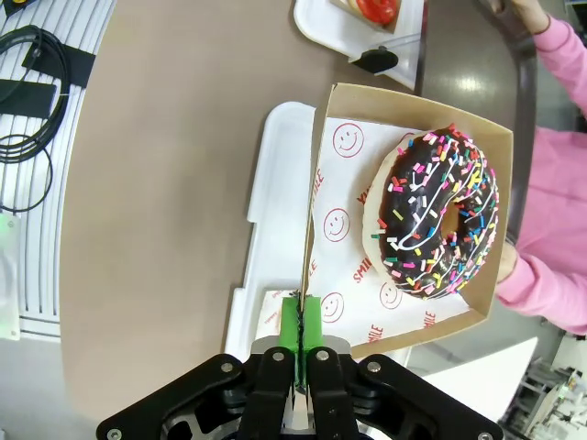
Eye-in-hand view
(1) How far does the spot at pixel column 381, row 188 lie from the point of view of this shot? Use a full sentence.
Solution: Relative to the camera, the spot at pixel column 381, row 188 sits at a depth of 16.2 cm.
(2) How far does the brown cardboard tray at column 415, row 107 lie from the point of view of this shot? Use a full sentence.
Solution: Relative to the camera, the brown cardboard tray at column 415, row 107 sits at a depth of 16.6 cm.
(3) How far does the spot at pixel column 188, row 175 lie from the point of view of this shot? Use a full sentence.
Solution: Relative to the camera, the spot at pixel column 188, row 175 sits at a depth of 42.9 cm.
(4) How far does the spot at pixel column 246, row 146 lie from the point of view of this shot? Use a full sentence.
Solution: Relative to the camera, the spot at pixel column 246, row 146 sits at a depth of 45.8 cm.
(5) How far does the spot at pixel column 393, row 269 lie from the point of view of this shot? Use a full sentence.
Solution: Relative to the camera, the spot at pixel column 393, row 269 sits at a depth of 16.5 cm.
